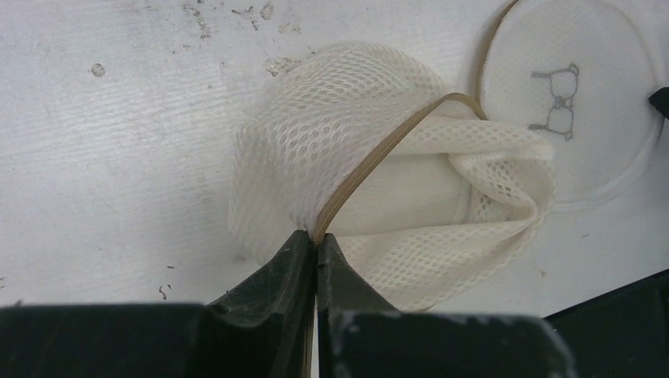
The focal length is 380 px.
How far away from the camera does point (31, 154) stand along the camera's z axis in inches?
7.77

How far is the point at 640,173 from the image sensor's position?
1.056ft

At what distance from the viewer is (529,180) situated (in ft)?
0.79

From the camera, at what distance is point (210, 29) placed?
0.22 metres

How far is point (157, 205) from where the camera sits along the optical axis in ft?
0.71

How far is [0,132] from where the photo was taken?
7.59 inches

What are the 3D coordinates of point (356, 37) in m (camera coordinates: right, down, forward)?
(0.014, -0.096, 0.243)

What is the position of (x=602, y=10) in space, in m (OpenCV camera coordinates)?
(0.208, -0.138, 0.297)

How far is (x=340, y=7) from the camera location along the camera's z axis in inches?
9.39

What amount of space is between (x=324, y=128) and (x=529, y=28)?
0.21 meters

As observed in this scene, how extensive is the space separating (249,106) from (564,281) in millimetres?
282

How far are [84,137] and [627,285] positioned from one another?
0.43 m

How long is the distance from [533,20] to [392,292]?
0.731 ft

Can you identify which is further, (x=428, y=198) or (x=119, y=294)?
(x=428, y=198)

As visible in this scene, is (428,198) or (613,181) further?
(613,181)

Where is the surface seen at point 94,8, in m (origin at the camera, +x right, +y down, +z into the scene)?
(-0.129, -0.097, 0.200)

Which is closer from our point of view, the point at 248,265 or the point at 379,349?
the point at 379,349

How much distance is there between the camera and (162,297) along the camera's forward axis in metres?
0.22

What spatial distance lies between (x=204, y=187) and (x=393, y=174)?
4.77 inches

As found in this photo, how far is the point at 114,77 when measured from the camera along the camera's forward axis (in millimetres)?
206

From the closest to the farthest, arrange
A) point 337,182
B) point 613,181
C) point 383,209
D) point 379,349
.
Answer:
point 379,349 < point 337,182 < point 383,209 < point 613,181

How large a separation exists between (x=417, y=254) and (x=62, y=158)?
0.683 ft

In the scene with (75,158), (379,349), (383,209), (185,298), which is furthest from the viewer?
(383,209)
